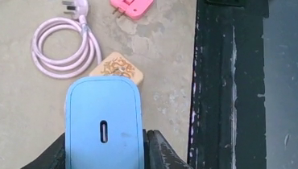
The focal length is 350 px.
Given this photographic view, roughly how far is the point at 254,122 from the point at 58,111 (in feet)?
0.956

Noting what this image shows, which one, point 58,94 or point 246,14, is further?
point 246,14

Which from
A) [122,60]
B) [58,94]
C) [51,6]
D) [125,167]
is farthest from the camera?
[51,6]

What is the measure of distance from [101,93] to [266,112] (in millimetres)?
452

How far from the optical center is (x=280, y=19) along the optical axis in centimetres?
60.0

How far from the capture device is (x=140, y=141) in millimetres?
123

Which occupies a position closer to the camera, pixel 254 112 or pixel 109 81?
pixel 109 81

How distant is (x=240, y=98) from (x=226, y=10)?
159 mm

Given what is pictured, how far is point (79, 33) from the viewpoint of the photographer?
0.559 metres

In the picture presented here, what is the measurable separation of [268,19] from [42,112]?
40.3 cm

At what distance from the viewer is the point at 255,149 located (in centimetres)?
50.9

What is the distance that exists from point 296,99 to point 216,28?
169 millimetres

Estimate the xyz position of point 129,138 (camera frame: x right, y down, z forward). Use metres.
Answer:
(-0.007, 0.019, 0.122)

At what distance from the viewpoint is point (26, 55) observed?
53.5 cm

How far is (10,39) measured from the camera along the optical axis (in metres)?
0.541

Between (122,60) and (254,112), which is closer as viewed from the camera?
(122,60)

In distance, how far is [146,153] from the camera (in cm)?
12.9

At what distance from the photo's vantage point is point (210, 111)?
1.734 ft

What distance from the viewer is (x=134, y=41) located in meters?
0.563

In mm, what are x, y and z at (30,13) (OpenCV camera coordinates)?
(-197, -118, 563)

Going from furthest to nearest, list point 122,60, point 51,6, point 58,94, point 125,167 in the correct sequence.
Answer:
1. point 51,6
2. point 58,94
3. point 122,60
4. point 125,167

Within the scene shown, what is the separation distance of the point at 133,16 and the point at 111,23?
0.039 metres

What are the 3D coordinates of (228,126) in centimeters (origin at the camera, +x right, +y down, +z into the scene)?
(11.7, 6.2, 51.9)
